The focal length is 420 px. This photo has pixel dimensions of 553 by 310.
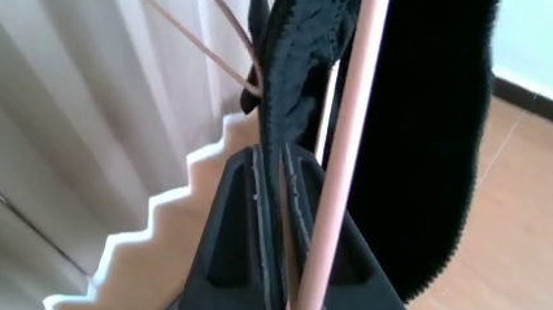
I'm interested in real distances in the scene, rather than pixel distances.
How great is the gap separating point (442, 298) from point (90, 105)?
1105 millimetres

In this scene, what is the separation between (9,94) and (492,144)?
148.6cm

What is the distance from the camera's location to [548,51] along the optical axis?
1.472 m

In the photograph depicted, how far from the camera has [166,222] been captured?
138.8cm

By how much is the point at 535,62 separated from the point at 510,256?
0.670 metres

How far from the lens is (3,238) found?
0.943 m

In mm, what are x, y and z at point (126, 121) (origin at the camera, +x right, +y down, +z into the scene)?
(-426, -95, 1172)

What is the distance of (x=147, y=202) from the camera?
142.0 cm

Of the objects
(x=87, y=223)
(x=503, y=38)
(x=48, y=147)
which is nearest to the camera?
(x=48, y=147)

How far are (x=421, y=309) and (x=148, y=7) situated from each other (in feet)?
3.596

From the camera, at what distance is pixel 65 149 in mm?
1017

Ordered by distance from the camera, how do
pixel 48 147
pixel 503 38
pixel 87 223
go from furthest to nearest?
pixel 503 38 → pixel 87 223 → pixel 48 147

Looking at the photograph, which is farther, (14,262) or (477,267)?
(477,267)

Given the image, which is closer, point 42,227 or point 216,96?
point 42,227

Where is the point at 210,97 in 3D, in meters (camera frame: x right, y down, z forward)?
(-0.228, -0.192, 1.444)

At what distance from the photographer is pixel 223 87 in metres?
1.469

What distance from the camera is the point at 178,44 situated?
1196mm

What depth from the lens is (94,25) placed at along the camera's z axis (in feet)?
3.059

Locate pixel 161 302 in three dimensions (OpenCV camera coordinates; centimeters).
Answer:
(-34.7, 44.5, 122.3)

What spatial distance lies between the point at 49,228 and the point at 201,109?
2.026 feet

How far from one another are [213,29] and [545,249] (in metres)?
1.185

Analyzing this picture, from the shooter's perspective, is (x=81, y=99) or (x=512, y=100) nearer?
(x=81, y=99)

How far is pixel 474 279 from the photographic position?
1.264 metres
